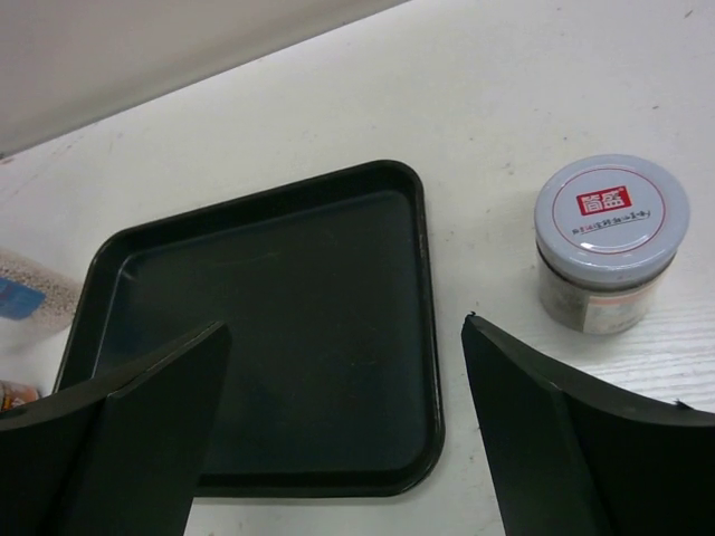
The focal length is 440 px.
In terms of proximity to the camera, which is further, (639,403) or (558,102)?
(558,102)

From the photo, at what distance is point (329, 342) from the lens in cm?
32.6

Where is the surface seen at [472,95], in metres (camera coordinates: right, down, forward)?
(0.096, -0.151, 0.374)

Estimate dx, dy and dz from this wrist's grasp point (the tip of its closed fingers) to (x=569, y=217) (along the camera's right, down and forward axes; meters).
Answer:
(0.100, -0.044, 0.049)

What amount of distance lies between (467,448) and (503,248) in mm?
135

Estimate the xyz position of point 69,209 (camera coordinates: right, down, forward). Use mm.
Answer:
(-359, -78, 540)

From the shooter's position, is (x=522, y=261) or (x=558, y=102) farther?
(x=558, y=102)

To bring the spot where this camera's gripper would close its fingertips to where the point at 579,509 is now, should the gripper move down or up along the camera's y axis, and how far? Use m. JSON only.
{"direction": "down", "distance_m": 0.019}

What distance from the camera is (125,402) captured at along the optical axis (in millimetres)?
86

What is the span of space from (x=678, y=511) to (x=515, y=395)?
4.6 cm

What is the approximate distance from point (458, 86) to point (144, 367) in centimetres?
36.5

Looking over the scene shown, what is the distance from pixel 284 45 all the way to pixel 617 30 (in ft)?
1.155

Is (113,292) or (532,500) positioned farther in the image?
(113,292)

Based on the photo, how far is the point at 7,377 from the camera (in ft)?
1.476

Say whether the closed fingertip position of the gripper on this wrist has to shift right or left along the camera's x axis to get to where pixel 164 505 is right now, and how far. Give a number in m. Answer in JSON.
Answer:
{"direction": "left", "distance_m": 0.040}

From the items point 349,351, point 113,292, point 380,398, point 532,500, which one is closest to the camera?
point 532,500

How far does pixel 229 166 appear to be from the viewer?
1.494ft

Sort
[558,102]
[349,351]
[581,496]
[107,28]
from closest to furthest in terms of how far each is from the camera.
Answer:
[581,496] → [349,351] → [558,102] → [107,28]

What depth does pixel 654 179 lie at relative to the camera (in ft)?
0.628

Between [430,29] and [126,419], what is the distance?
44.9 centimetres

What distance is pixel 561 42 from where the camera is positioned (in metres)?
0.362

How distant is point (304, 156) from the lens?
419mm

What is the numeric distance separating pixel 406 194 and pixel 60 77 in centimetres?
53.6

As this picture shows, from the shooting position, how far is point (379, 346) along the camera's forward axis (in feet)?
1.015

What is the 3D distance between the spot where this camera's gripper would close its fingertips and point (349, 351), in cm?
17.2

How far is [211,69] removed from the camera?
576mm

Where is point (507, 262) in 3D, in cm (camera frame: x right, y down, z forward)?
(10.2, -0.6, 30.1)
